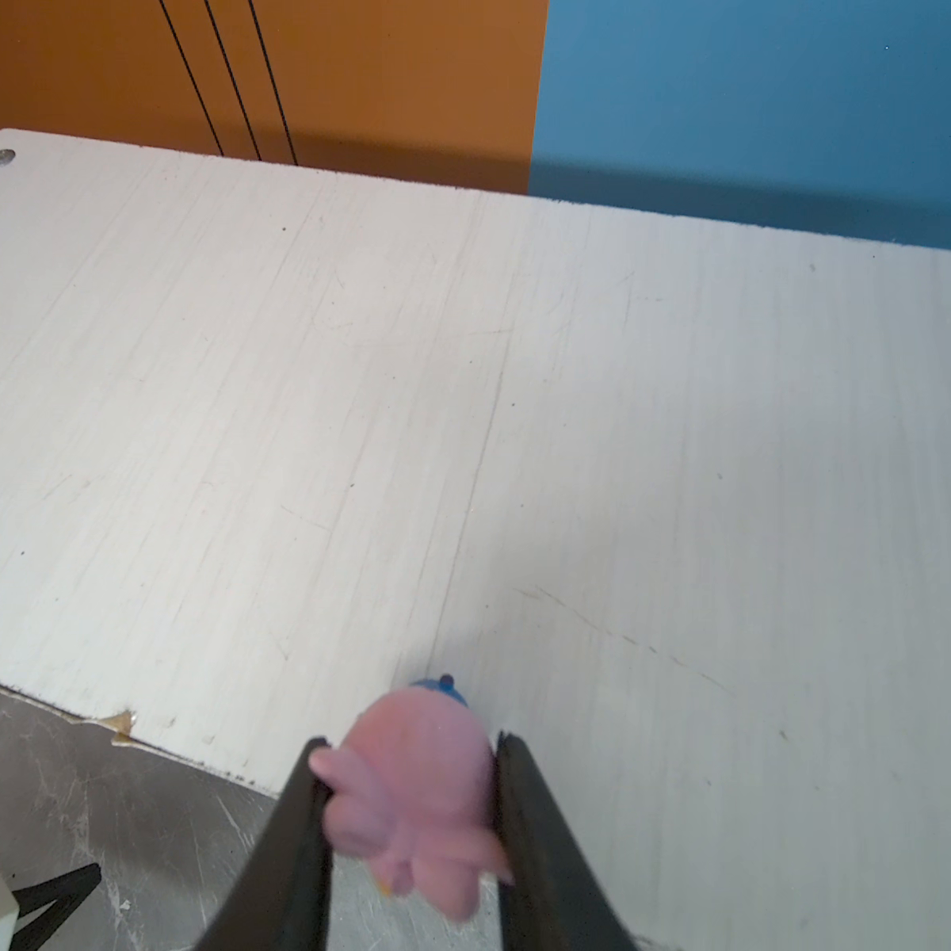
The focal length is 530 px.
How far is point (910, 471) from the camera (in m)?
0.143
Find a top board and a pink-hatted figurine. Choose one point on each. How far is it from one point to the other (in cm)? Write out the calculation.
Top board: at (219, 444), depth: about 16.6 cm
Pink-hatted figurine: at (441, 837), depth: about 7.6 cm
Offset across the image: about 8.5 cm
Depth offset = 16.6 - 7.6 = 9.0 cm
Straight-line distance = sqrt(offset across the image^2 + depth offset^2) = sqrt(8.5^2 + 9.0^2) = 12.4 cm
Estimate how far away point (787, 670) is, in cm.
12.5
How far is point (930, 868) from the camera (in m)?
0.107
